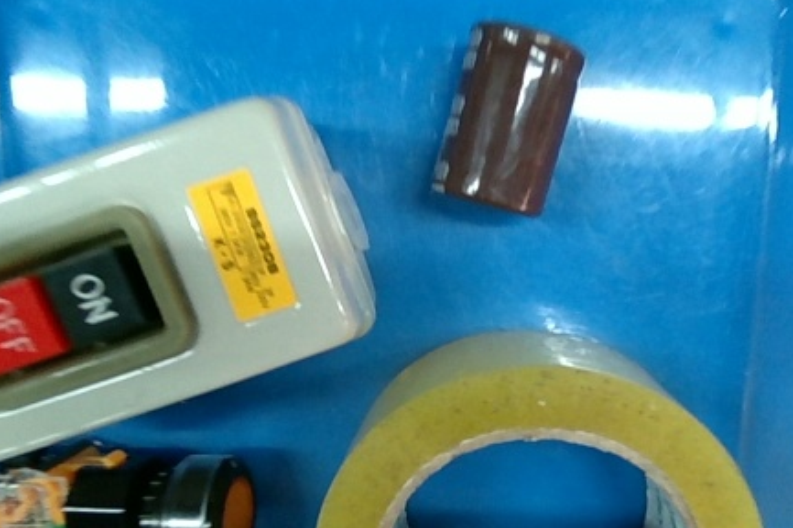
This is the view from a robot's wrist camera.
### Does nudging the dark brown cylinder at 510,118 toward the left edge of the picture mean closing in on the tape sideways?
No

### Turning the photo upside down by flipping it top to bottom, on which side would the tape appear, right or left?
Right

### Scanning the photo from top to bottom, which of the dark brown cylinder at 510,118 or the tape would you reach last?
The tape

